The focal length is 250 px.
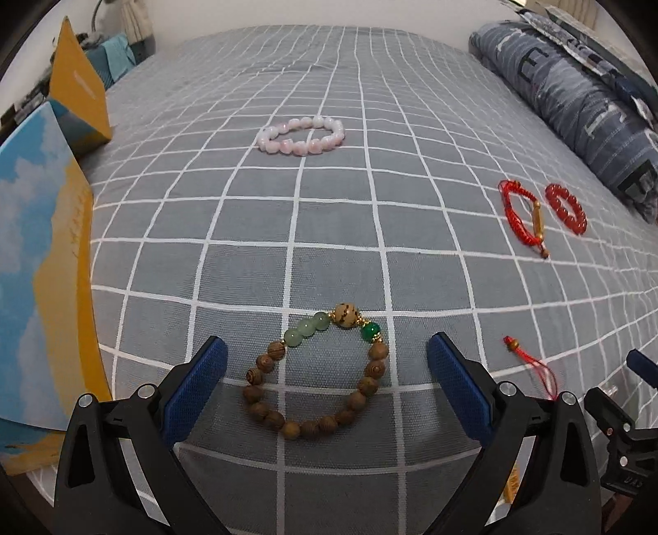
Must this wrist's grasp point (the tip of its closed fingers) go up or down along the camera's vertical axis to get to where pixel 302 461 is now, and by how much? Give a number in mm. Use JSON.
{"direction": "down", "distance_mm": 43}

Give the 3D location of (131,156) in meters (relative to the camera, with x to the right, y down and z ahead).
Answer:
(-0.216, -0.126, 0.195)

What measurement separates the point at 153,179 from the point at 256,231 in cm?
12.4

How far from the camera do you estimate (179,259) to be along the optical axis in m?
0.129

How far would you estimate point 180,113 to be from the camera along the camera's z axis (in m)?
0.262

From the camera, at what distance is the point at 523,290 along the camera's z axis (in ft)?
0.419

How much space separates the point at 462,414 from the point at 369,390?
40 mm

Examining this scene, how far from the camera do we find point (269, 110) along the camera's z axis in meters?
0.246

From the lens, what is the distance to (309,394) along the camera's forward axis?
0.098 m

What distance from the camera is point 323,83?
12.77 inches

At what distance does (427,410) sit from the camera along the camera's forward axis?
0.093 m

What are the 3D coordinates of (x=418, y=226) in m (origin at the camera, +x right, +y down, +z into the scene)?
(0.057, -0.027, 0.148)

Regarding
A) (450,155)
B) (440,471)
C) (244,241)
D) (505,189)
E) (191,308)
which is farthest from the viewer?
(450,155)

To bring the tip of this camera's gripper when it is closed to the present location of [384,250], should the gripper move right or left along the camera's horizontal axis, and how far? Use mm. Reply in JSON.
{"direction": "right", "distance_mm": 32}

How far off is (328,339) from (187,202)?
5.22 inches

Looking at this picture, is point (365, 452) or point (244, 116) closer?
point (365, 452)

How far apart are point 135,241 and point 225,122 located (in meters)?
0.172

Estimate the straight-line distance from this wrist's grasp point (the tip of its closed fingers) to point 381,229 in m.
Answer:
0.069

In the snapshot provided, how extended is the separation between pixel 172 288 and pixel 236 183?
3.40 inches

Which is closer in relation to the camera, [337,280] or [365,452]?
[365,452]

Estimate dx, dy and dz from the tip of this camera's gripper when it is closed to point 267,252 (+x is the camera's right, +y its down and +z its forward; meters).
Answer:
(-0.032, -0.044, 0.003)

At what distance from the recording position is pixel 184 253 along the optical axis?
0.131 m

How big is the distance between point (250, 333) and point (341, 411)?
0.054 m

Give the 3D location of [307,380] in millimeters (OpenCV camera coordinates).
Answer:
(-8, 47, 101)

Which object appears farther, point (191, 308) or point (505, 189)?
point (505, 189)

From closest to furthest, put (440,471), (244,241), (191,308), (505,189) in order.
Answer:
(440,471), (191,308), (244,241), (505,189)

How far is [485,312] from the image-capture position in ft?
0.391
